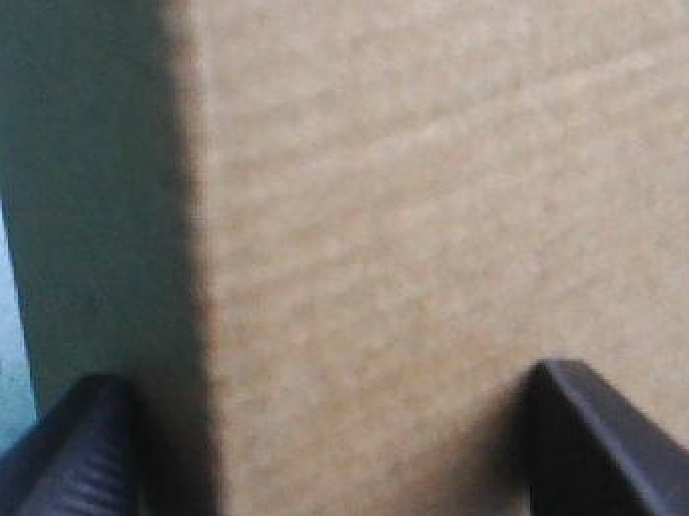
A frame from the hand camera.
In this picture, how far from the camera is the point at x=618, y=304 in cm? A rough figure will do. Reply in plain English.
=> The point at x=618, y=304 lies at roughly 13 cm from the camera.
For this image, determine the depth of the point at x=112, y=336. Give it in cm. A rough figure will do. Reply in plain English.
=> The point at x=112, y=336 is at a depth of 11 cm.
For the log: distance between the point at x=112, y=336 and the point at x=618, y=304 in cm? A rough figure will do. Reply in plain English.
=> The segment joining the point at x=112, y=336 and the point at x=618, y=304 has a length of 6 cm.
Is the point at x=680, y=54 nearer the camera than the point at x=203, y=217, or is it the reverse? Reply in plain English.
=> Of the point at x=680, y=54 and the point at x=203, y=217, nearest the camera position is the point at x=203, y=217.
